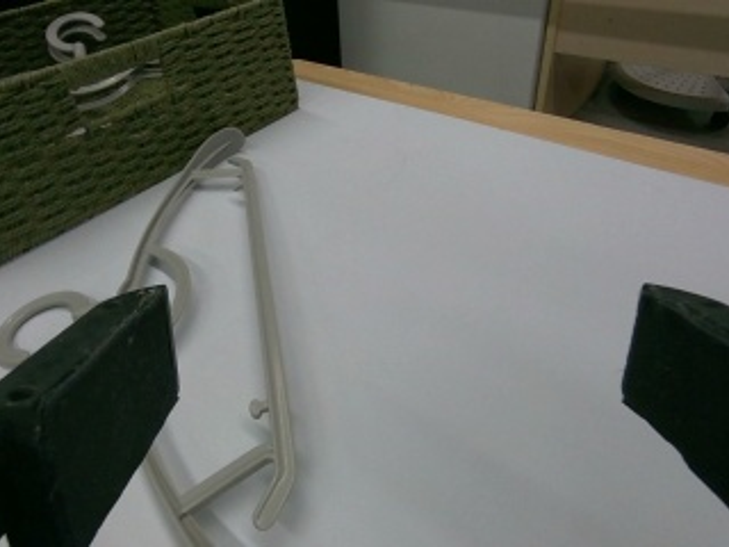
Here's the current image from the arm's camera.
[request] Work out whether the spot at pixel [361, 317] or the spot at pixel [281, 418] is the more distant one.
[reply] the spot at pixel [361, 317]
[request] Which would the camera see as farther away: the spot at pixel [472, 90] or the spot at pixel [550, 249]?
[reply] the spot at pixel [472, 90]
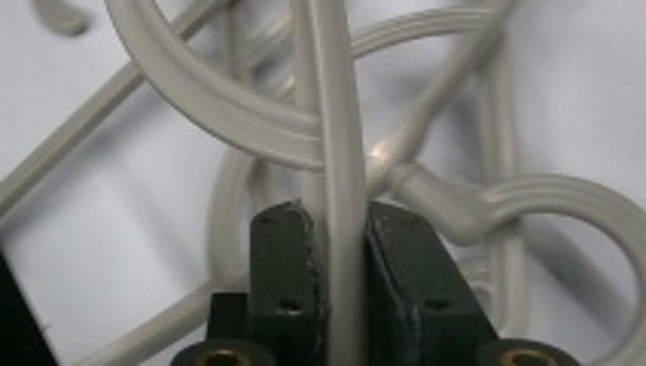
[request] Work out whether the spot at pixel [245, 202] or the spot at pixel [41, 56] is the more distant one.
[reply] the spot at pixel [41, 56]
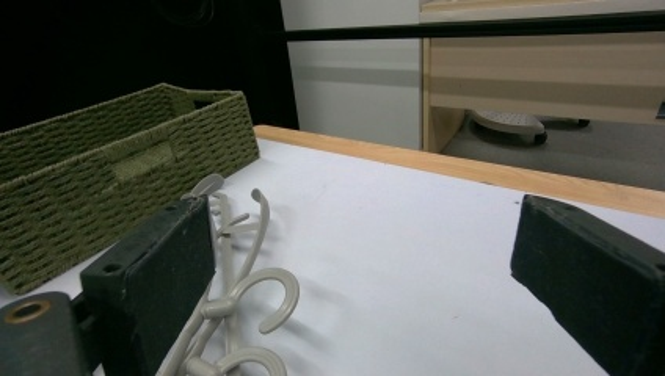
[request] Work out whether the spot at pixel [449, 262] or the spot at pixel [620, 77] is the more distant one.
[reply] the spot at pixel [620, 77]
